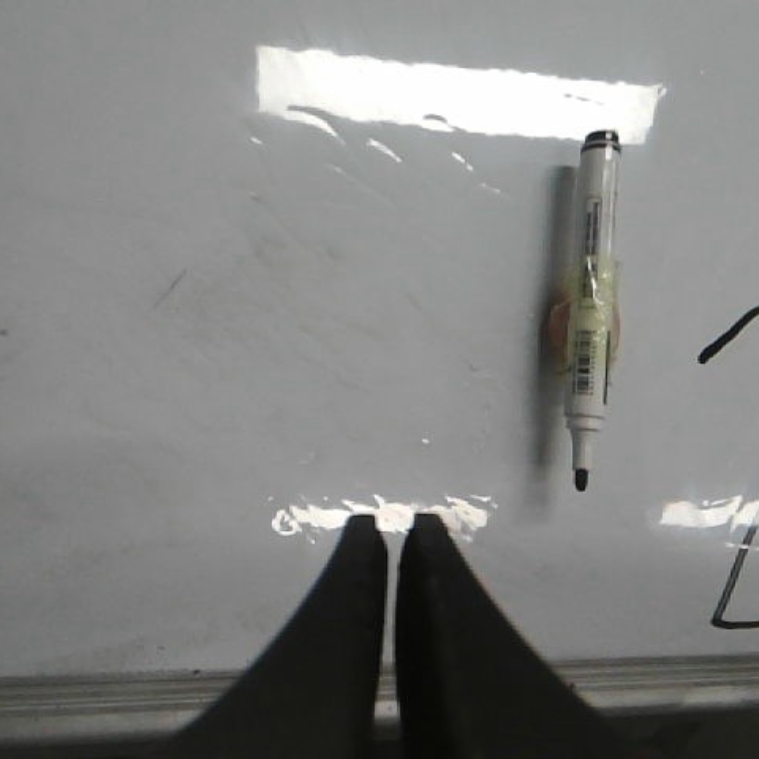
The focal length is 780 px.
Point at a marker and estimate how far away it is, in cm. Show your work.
Pixel: (592, 280)
Edge pixels: (586, 483), (595, 132)
Size in the image = sqrt((595 - 586)^2 + (483 - 132)^2) = 351 px
Real size: about 13.5 cm
Distance = focal length * real size / size in the image = 780 * 13.5 / 351 = 30.0 cm
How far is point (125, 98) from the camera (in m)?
0.262
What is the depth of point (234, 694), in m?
0.069
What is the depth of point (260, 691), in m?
0.069
